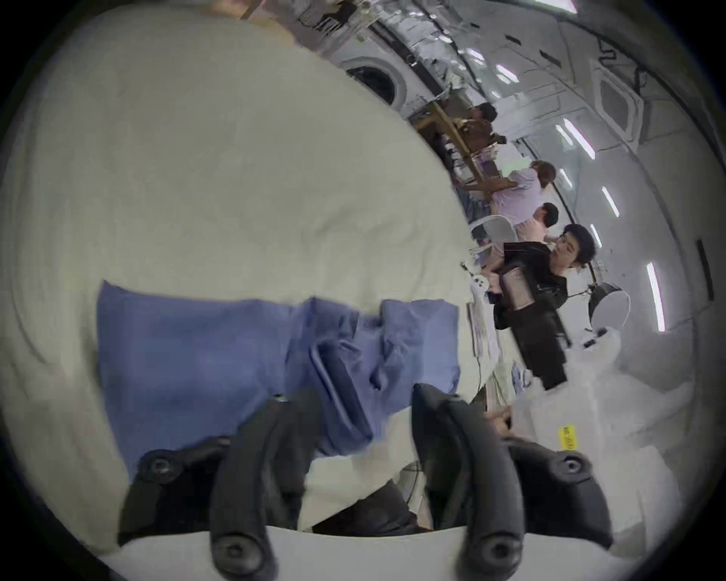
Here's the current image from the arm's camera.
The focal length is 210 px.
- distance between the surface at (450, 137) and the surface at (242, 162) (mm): 1449
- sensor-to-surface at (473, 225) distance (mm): 1265
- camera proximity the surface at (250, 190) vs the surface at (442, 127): surface at (250, 190)
